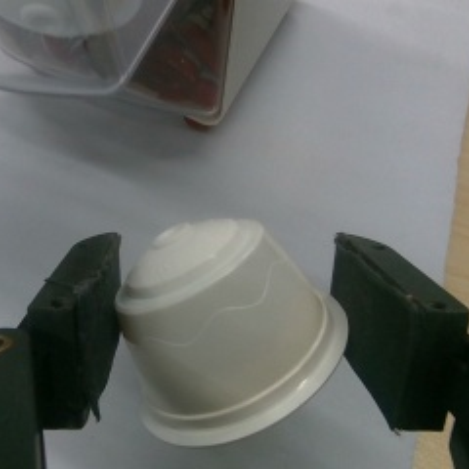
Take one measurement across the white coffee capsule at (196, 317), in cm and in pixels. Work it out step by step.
Actual span ≈ 4.1 cm
Opposite edges: (141, 259), (288, 414)
Apparent span = √((288 − 141)² + (414 − 259)²) = 214 px
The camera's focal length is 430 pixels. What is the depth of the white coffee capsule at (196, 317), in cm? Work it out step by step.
Depth = focal length × actual span ÷ apparent span = 430 × 4.1 ÷ 214 = 8.2 cm
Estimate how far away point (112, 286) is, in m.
0.09
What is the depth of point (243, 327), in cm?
8.0
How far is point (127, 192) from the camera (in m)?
0.19
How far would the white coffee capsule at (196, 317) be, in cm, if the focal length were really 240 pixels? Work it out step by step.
Depth = focal length × actual span ÷ apparent span = 240 × 4.1 ÷ 214 = 4.6 cm
